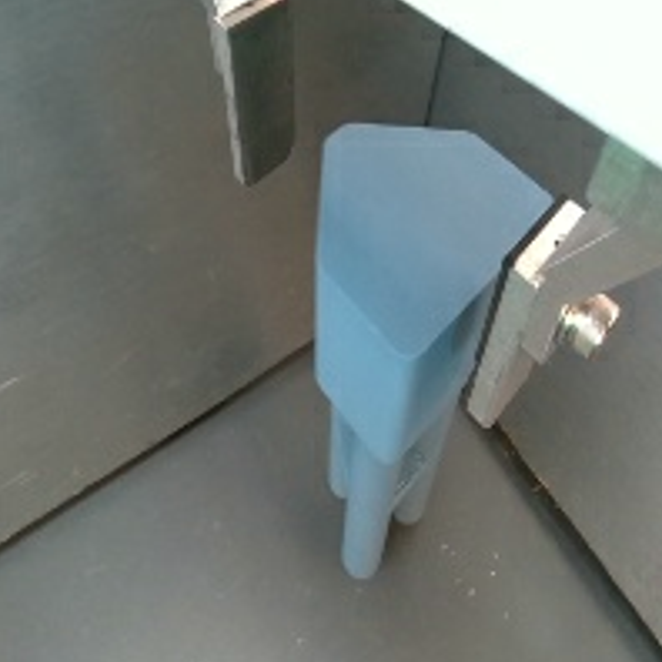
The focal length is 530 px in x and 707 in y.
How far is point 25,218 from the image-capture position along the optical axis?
0.236m

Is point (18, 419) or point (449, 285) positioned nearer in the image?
point (449, 285)

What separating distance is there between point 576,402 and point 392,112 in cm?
15.9

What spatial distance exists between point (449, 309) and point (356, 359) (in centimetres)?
2.6

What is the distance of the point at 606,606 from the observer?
0.242m

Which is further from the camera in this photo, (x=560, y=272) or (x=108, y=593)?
(x=108, y=593)

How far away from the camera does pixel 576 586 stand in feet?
0.808

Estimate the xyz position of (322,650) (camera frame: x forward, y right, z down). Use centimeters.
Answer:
(23.1, -0.4, 10.8)

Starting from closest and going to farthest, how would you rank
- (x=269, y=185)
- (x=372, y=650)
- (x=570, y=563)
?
(x=372, y=650) < (x=570, y=563) < (x=269, y=185)

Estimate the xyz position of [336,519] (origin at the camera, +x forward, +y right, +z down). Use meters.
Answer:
(0.260, 0.003, 0.071)

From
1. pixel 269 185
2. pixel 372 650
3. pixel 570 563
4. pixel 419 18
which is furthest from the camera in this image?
pixel 419 18

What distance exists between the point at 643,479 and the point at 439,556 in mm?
96

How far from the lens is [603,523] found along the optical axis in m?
0.240

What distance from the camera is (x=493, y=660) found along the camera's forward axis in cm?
23.0

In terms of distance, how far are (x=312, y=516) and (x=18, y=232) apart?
16.9 cm

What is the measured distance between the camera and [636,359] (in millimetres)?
241

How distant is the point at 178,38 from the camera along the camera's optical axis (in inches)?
10.15

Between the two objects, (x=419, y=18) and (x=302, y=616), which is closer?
(x=302, y=616)

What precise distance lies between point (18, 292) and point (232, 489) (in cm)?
12.1

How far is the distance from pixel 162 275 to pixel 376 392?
0.162m

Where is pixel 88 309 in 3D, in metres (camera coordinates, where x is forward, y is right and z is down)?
(0.250, -0.116, -0.008)

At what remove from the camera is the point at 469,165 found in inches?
6.04

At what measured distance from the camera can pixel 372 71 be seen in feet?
0.994
